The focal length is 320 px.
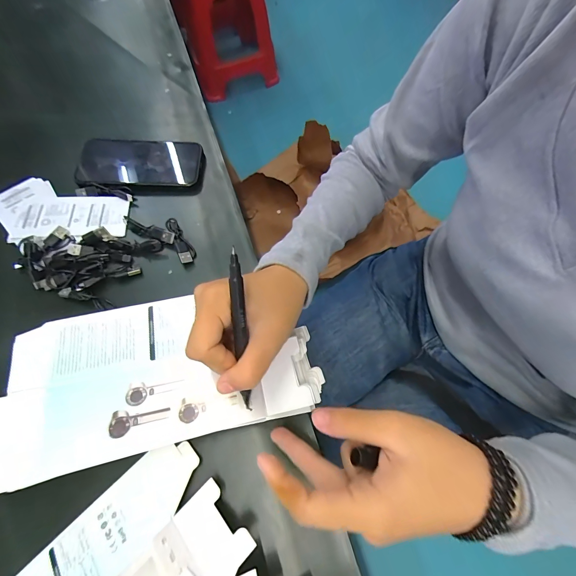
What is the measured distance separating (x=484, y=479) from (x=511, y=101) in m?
0.219

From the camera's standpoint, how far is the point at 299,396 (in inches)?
9.87

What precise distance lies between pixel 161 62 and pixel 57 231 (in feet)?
1.098

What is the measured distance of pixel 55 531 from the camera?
24.8 centimetres

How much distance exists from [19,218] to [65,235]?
65 mm

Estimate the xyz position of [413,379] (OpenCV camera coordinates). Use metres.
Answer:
(0.167, 0.123, 0.424)

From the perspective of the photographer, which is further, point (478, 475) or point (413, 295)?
point (413, 295)

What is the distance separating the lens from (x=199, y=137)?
1.419ft

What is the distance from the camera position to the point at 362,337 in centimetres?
41.0

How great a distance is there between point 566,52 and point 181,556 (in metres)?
0.379

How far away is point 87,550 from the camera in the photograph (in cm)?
23.7

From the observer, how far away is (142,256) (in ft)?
1.149

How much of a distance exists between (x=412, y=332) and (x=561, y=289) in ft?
0.772

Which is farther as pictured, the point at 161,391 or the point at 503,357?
the point at 503,357

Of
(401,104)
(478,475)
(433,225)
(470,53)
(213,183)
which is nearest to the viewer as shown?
(478,475)

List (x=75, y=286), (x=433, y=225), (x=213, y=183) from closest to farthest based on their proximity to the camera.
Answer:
(x=75, y=286), (x=213, y=183), (x=433, y=225)

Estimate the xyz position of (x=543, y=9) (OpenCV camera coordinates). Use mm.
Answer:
(133, -144, 165)

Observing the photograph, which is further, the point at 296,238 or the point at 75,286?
the point at 75,286

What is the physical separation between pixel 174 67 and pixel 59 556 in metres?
0.613

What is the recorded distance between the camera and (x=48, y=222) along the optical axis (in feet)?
1.201

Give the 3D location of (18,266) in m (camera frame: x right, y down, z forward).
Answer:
(-0.283, -0.023, 0.334)

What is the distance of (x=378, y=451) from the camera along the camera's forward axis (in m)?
0.197

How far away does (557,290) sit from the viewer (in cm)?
21.3
